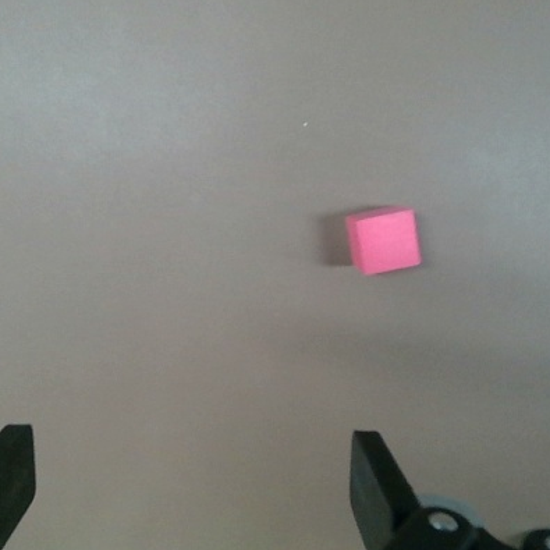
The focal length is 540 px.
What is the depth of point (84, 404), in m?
0.668
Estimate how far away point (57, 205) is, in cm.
63.1
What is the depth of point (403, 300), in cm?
63.1
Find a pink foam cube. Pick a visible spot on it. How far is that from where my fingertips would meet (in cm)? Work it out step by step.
Where the fingertips would meet: pixel (193, 460), depth: about 16.4 cm
Pink foam cube: pixel (382, 233), depth: about 56.3 cm
Forward = object depth - fingertip depth = 56.3 - 16.4 = 39.9 cm
Right of the fingertips: about 17.2 cm
Down from the fingertips: about -8.7 cm
Straight-line distance = sqrt(forward^2 + right^2 + down^2) = sqrt(39.9^2 + 17.2^2 + (-8.7)^2) = 44.3 cm
